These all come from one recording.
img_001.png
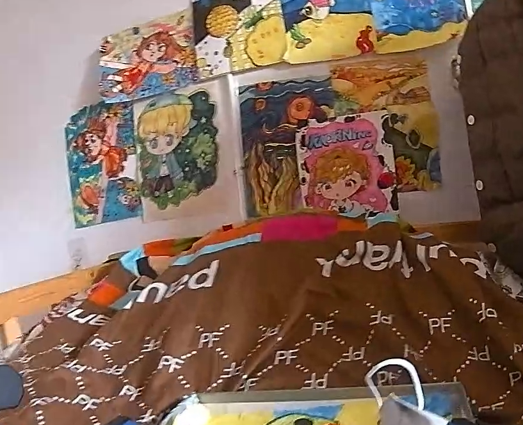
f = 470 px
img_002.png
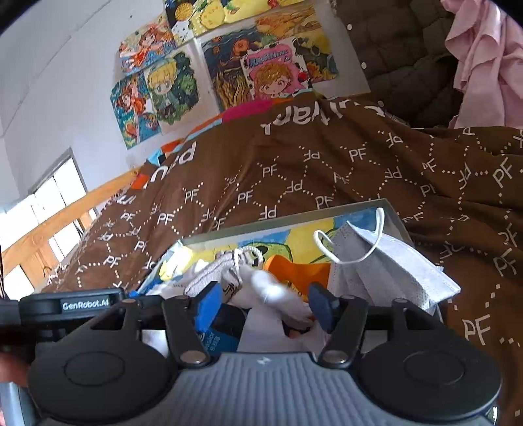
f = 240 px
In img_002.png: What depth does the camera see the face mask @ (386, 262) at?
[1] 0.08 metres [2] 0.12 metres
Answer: [2] 0.12 metres
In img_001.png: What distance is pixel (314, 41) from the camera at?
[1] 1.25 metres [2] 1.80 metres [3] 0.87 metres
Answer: [1] 1.25 metres
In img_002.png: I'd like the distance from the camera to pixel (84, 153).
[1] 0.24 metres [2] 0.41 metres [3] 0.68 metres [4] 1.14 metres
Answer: [4] 1.14 metres
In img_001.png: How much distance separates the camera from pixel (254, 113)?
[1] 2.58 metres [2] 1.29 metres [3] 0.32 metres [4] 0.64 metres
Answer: [2] 1.29 metres
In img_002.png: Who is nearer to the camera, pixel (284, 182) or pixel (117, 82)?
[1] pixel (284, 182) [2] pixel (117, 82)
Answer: [1] pixel (284, 182)
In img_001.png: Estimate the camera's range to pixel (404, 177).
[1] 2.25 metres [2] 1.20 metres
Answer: [2] 1.20 metres
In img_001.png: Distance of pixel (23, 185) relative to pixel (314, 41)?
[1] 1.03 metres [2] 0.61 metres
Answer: [1] 1.03 metres
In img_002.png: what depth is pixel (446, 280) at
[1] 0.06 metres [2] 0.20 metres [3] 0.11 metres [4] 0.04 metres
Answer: [3] 0.11 metres
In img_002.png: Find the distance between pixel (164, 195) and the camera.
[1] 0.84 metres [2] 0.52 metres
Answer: [2] 0.52 metres
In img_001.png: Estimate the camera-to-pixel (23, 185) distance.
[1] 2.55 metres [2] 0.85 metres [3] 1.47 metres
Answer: [3] 1.47 metres
